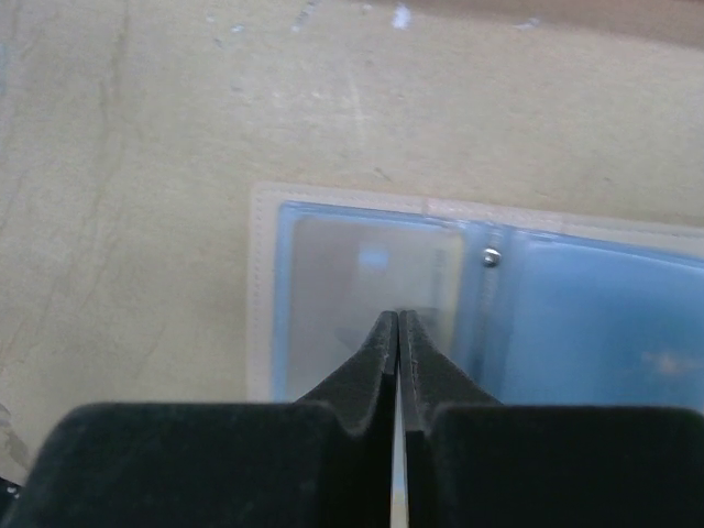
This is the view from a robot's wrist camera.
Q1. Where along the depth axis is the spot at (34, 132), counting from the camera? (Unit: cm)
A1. 18.7 cm.

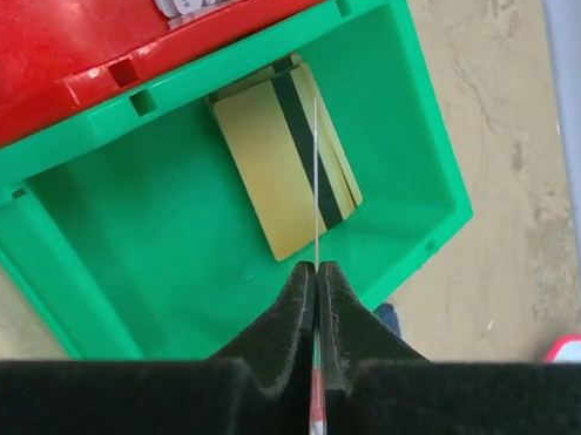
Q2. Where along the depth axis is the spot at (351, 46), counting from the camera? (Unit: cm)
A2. 23.4 cm.

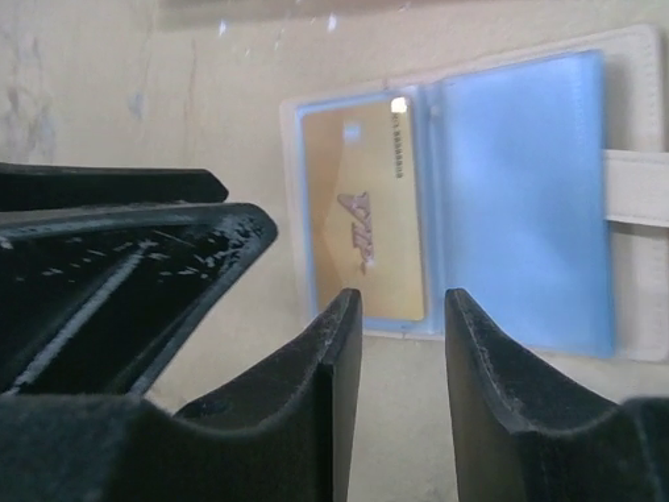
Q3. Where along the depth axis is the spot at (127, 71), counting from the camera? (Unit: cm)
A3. 34.4 cm.

